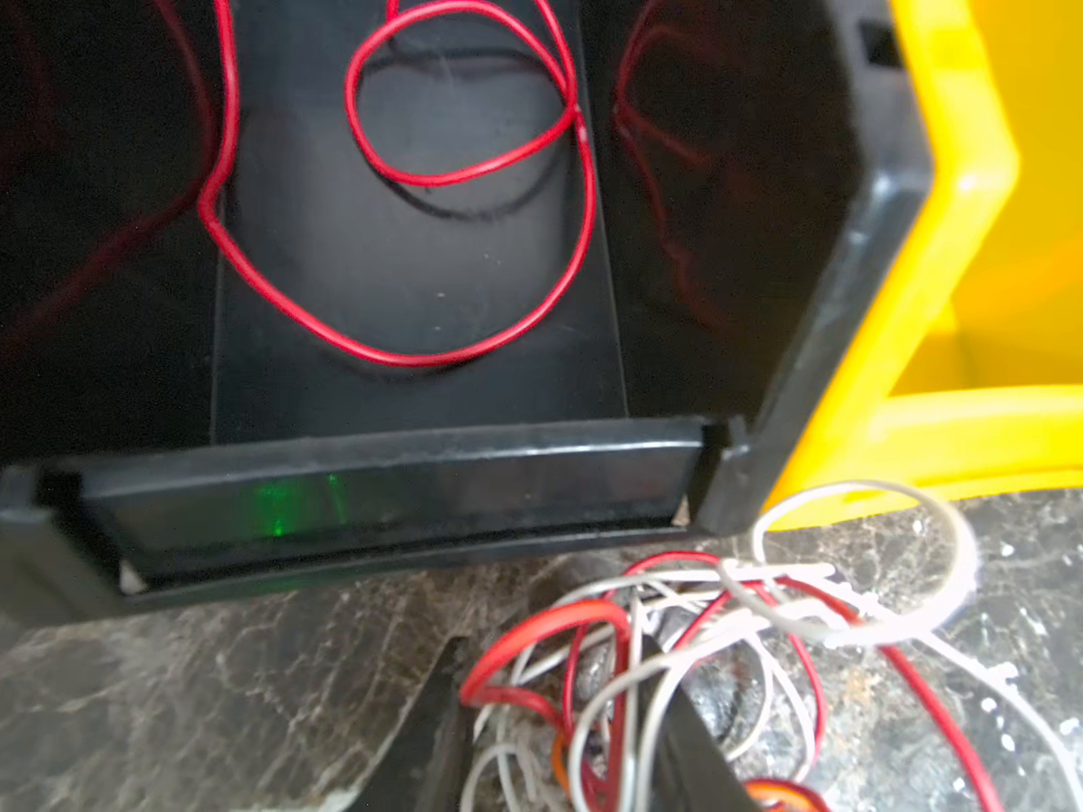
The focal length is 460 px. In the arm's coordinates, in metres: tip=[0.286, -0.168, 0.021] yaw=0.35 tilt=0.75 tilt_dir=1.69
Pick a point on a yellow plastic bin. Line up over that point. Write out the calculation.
Yellow plastic bin: at (935, 407)
Spot straight below the gripper: (540, 651)
Error right in the image ≈ 0.070 m
Error up in the image ≈ 0.046 m
Image right, in the arm's axes = (cos(yaw), sin(yaw)) = (cos(0.35), sin(0.35)) = (0.939, 0.343)
Image up, in the arm's axes = (-sin(yaw), cos(yaw)) = (-0.343, 0.939)
Move = error right × image right + error up × image up = 0.070 × (0.939, 0.343) + 0.046 × (-0.343, 0.939) = (0.050, 0.067) m
Goal = tip + move = (0.286, -0.168) + (0.050, 0.067) = (0.336, -0.101) m
Distance to move = √(0.050² + 0.067²) = 0.084 m
Lined up to begin with (within 0.02 m)? 0.084 ≥ 0.02, so no
